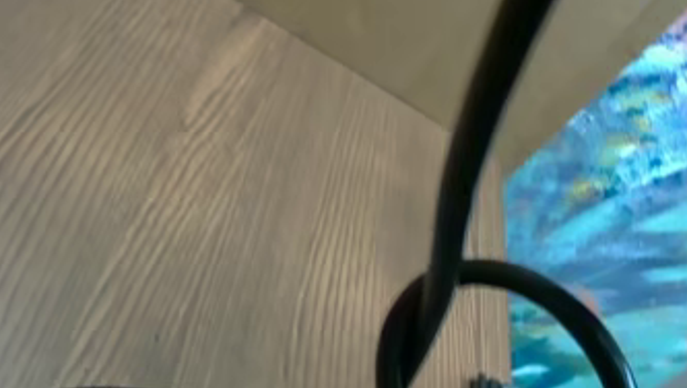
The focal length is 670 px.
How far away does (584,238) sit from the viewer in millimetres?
1092

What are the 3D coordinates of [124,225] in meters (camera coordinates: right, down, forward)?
(-0.185, 0.028, 0.580)

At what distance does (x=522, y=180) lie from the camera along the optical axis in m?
1.028

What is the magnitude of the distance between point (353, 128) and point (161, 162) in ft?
0.908

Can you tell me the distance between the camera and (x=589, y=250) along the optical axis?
110.8 cm

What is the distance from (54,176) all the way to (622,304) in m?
0.987

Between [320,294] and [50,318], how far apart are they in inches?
9.63

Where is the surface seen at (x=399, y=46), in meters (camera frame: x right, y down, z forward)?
(0.074, -0.191, 0.888)

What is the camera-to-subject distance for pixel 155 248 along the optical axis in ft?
1.907

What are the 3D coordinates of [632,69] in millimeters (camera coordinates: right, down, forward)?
(384, -165, 883)

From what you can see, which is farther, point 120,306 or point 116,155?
point 116,155

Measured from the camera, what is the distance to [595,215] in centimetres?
105.5

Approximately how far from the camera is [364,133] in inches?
33.46

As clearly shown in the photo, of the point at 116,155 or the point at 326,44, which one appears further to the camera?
the point at 326,44

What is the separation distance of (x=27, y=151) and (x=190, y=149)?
0.150 metres

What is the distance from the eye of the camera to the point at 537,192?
104.3 cm

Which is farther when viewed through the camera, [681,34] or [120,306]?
[681,34]

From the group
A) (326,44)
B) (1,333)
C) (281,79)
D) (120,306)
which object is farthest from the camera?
(326,44)

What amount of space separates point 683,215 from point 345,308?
0.659 meters

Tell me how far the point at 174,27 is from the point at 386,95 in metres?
0.297

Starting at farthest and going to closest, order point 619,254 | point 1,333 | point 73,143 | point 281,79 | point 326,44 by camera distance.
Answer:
point 619,254 > point 326,44 > point 281,79 > point 73,143 > point 1,333

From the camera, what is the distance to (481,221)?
0.868m

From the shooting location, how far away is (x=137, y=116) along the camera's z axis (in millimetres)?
666
